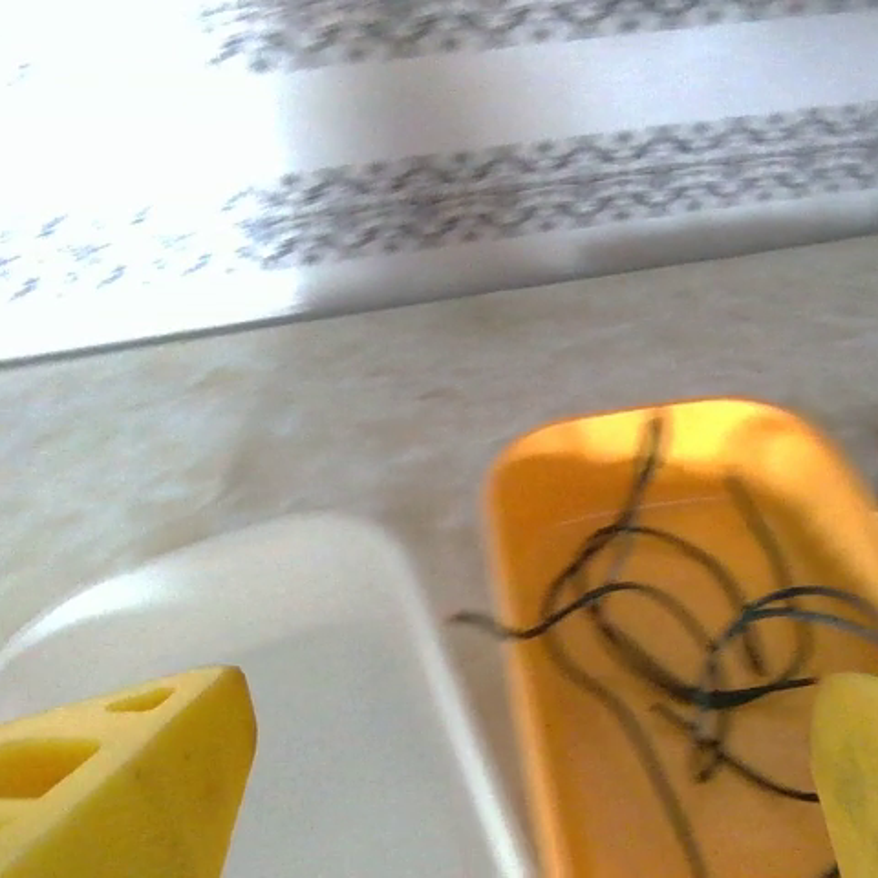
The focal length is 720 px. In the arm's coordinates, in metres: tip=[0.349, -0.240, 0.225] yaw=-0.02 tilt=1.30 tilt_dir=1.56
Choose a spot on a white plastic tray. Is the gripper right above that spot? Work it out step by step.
White plastic tray: at (374, 781)
Spot straight below the gripper: below the picture
Offset right in the picture ≈ -0.065 m
Offset up in the picture ≈ 0.077 m
Picture right, in the arm's axes = (cos(yaw), sin(yaw)) = (cos(-0.02), sin(-0.02)) = (1.000, -0.020)
Picture up, in the arm's axes = (-sin(yaw), cos(yaw)) = (0.020, 1.000)
Move = offset right * picture right + offset up * picture up = -0.065 * (1.000, -0.020) + 0.077 * (0.020, 1.000) = (-0.063, 0.078) m
Target = tip + move = (0.349, -0.240) + (-0.063, 0.078) = (0.286, -0.162) m
Length of the move = sqrt((-0.063)^2 + 0.078^2) = 0.100 m
Lined up (within 0.02 m)? 0.100 >= 0.02, so no
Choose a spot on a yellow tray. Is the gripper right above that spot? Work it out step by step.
Yellow tray: at (560, 483)
Spot straight below the gripper: below the picture
Offset right in the picture ≈ 0.013 m
Offset up in the picture ≈ 0.209 m
Picture right, in the arm's axes = (cos(yaw), sin(yaw)) = (cos(-0.02), sin(-0.02)) = (1.000, -0.020)
Picture up, in the arm's axes = (-sin(yaw), cos(yaw)) = (0.020, 1.000)
Move = offset right * picture right + offset up * picture up = 0.013 * (1.000, -0.020) + 0.209 * (0.020, 1.000) = (0.017, 0.209) m
Target = tip + move = (0.349, -0.240) + (0.017, 0.209) = (0.366, -0.031) m
Length of the move = sqrt(0.017^2 + 0.209^2) = 0.210 m
Lined up (within 0.02 m)? 0.210 >= 0.02, so no
